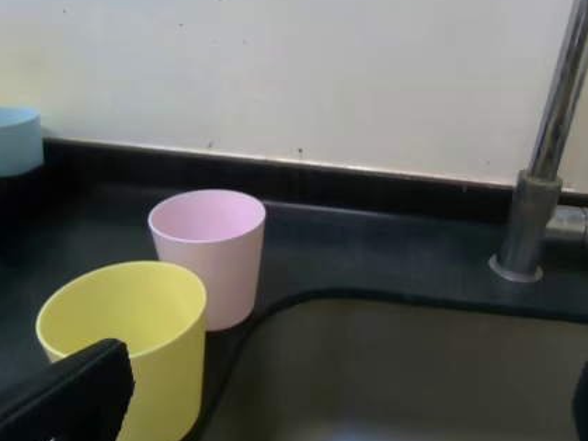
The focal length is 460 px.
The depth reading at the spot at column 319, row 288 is 0.38 metres.
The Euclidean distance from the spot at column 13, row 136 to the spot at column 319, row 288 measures 0.33 metres.
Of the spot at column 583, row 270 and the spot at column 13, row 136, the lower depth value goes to the spot at column 583, row 270.
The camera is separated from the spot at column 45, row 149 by 0.53 metres.
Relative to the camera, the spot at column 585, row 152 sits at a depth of 0.42 metres.
